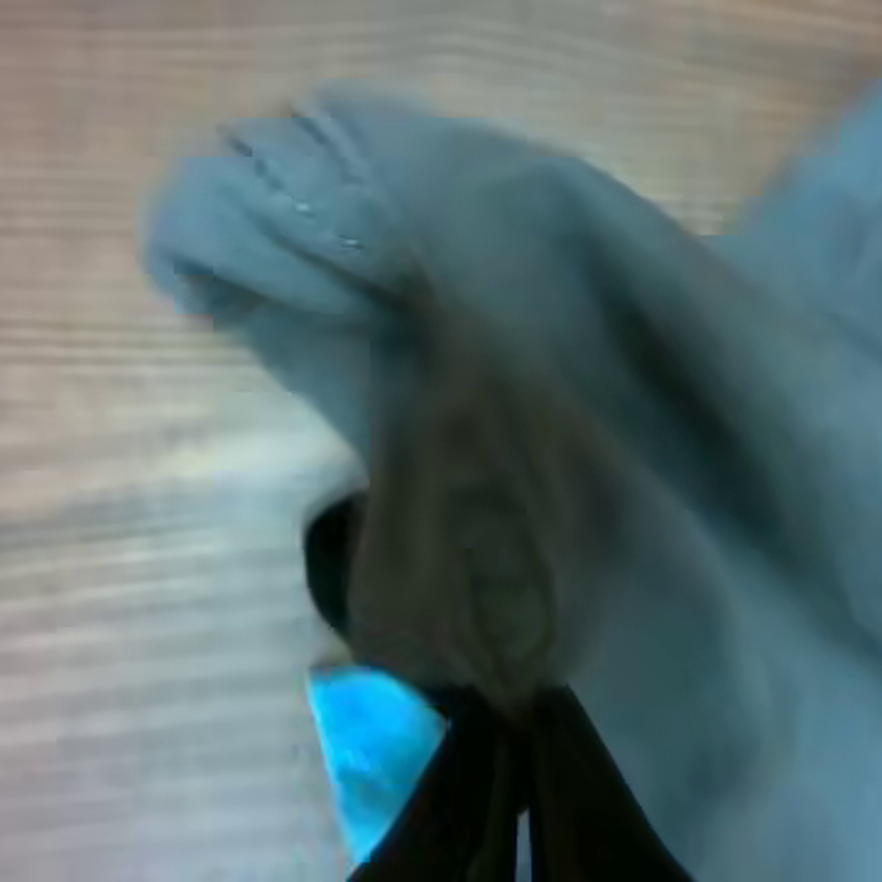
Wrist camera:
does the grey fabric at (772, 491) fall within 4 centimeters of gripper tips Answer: no
